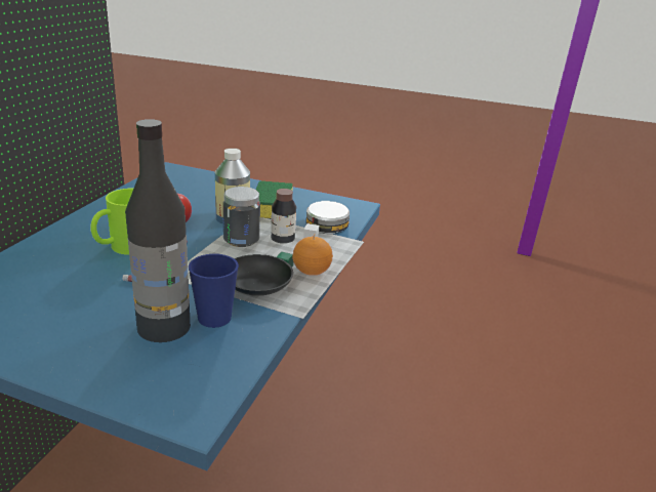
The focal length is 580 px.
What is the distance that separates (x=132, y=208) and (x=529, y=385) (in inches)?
58.56

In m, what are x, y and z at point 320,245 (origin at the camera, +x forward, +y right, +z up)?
(0.961, -0.013, 0.001)

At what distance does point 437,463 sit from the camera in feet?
5.014

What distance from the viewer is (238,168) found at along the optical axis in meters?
1.097

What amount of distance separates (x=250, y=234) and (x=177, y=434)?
459mm

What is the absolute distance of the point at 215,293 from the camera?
804mm

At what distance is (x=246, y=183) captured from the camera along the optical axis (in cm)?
111.2

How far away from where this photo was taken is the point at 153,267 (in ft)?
2.433

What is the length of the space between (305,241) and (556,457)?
1.053 m

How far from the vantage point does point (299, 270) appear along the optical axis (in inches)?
38.39

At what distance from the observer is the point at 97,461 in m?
1.433

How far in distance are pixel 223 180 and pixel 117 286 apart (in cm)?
29.5

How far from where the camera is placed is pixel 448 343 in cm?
198.9

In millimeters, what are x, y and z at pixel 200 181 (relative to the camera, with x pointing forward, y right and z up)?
(1322, -293, 147)

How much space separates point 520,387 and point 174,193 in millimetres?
1429

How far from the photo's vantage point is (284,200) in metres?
1.052

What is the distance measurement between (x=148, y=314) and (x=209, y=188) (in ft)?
1.846

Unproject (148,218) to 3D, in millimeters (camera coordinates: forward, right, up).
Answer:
(711, -223, 34)
